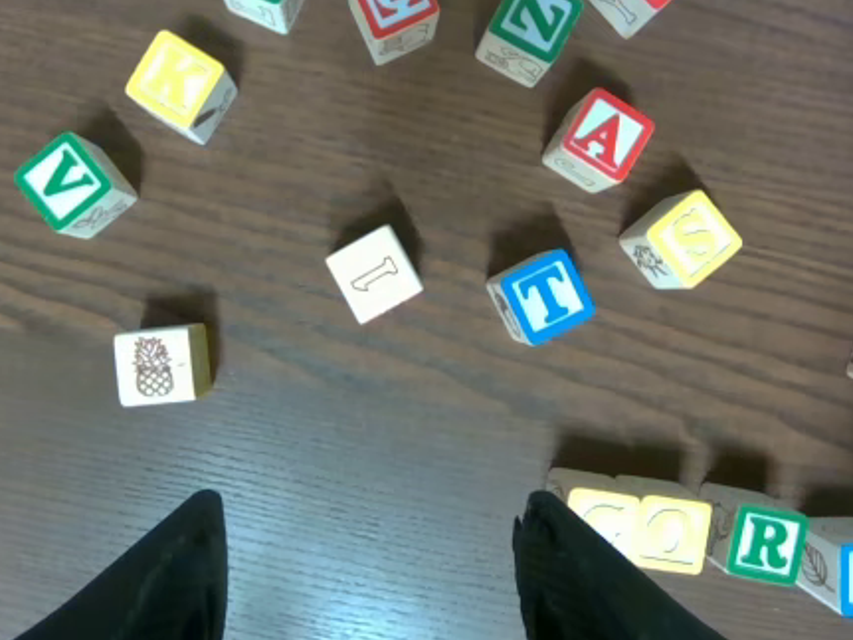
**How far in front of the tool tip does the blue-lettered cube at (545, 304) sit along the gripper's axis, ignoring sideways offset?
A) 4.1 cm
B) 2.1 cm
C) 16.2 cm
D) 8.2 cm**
C)

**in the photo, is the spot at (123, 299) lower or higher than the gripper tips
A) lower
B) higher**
B)

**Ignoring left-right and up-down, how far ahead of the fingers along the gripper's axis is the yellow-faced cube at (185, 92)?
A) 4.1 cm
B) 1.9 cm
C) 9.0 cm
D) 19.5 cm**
D)

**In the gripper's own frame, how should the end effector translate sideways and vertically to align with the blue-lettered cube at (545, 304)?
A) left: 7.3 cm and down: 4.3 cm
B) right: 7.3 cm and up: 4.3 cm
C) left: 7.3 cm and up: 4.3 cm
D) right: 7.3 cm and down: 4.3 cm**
D)

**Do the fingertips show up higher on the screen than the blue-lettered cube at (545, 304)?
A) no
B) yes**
A)

